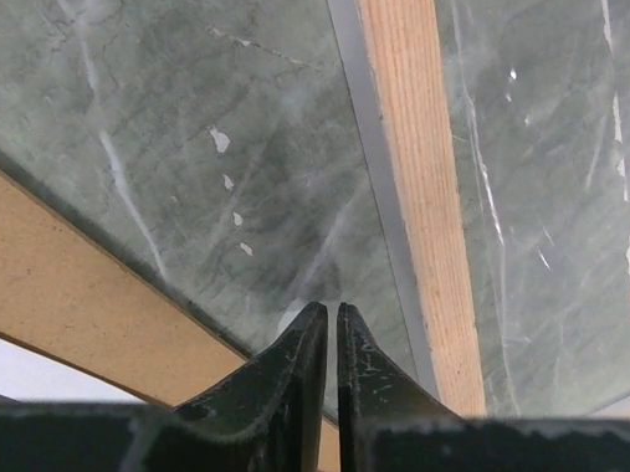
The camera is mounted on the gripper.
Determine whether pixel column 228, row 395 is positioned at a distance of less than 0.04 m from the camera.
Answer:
no
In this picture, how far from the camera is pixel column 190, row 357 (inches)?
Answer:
5.8 in
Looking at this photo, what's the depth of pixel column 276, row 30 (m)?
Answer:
0.115 m
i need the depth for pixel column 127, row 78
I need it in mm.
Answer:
112 mm
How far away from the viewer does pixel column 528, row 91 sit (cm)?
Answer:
13.9 cm
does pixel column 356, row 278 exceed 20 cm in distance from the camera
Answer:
no
